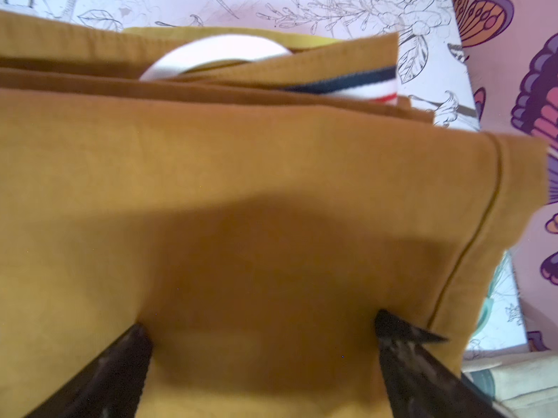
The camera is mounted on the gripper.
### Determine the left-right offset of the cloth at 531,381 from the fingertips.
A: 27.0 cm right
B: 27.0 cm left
A

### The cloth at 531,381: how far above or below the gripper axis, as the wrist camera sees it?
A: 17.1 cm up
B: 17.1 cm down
B

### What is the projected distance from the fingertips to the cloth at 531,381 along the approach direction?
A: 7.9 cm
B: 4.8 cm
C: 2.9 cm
A

